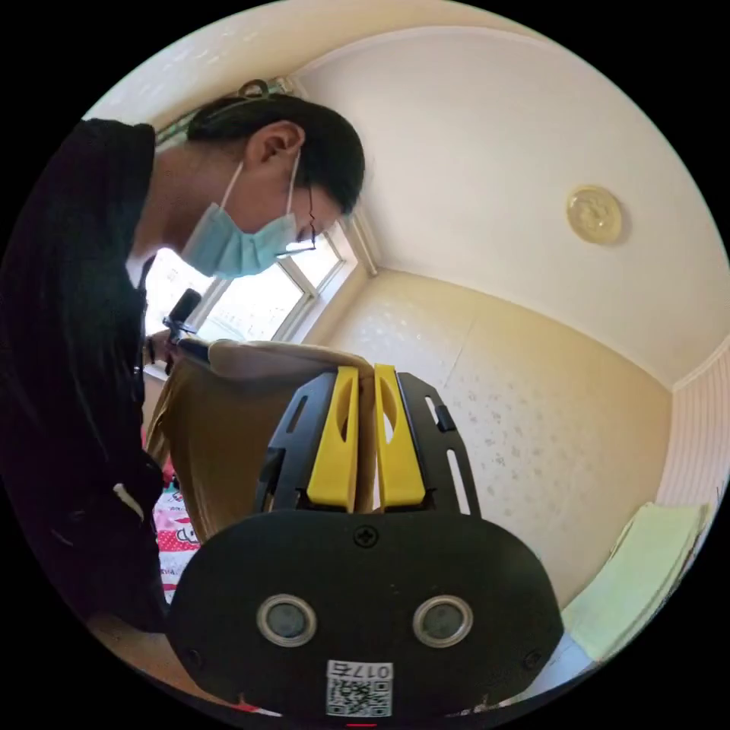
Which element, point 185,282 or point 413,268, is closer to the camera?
point 185,282

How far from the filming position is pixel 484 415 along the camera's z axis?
152.8cm

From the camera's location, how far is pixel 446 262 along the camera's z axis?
6.387ft

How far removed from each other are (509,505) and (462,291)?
2.017m

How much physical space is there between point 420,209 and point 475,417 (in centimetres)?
184.4

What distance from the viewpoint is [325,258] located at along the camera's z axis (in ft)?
7.243

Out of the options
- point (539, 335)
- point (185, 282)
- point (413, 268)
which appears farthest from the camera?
point (413, 268)

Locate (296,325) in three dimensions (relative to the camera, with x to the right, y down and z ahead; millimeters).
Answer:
(-732, -503, 2139)

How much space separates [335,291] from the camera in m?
2.194

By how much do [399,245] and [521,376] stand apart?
1.823m

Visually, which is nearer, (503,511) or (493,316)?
(503,511)

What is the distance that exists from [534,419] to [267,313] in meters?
2.554

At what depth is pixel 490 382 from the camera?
5.242ft

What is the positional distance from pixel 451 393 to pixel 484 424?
0.377 metres

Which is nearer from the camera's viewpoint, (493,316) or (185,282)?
(185,282)

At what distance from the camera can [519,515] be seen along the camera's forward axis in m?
1.145

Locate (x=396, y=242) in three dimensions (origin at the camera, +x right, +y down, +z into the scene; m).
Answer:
(0.336, -1.451, 2.094)

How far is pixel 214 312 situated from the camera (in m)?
1.473

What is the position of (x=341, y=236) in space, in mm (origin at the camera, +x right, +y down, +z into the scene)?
(-263, -1418, 1937)

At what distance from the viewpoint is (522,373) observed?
1521 mm

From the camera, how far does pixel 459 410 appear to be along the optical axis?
5.301 feet

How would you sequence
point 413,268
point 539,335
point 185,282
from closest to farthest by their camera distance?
point 185,282, point 539,335, point 413,268

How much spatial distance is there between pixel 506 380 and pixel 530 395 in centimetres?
24.6
